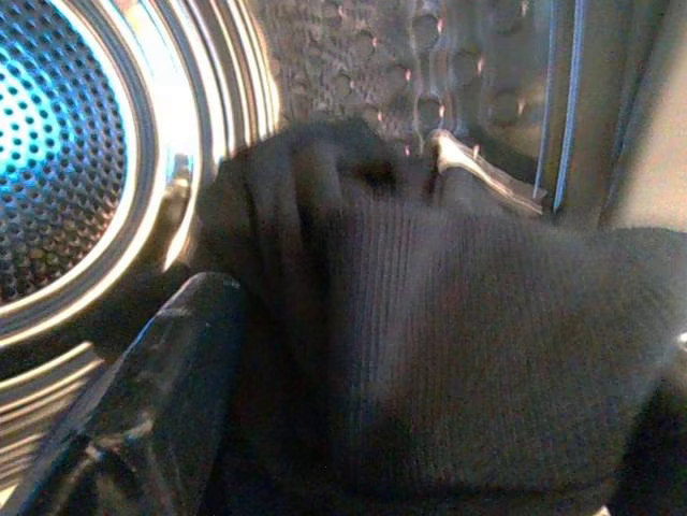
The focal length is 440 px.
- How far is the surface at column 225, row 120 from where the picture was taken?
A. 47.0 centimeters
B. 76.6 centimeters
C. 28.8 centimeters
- A.
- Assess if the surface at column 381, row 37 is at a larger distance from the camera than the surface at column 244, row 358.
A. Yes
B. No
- A.
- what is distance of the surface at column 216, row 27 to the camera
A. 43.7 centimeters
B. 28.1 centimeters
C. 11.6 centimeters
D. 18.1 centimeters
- A.
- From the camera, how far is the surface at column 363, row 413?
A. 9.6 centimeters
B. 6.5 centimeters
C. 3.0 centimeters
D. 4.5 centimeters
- B.
